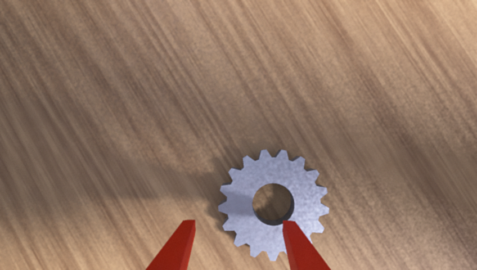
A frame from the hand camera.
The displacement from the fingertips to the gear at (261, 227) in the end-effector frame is 0.9 centimeters to the right, 0.6 centimeters down and 0.9 centimeters forward.
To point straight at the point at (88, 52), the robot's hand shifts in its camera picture up.
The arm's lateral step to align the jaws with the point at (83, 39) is 7.2 centimeters to the left.
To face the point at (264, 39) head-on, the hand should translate 1.1 centimeters to the right and 6.8 centimeters up.
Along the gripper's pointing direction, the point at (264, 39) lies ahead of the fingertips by 4.3 centimeters.
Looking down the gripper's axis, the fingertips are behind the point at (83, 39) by 4.5 centimeters.
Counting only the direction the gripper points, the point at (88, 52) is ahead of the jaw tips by 4.3 centimeters.
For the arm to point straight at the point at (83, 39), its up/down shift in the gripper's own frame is 6.8 centimeters up.
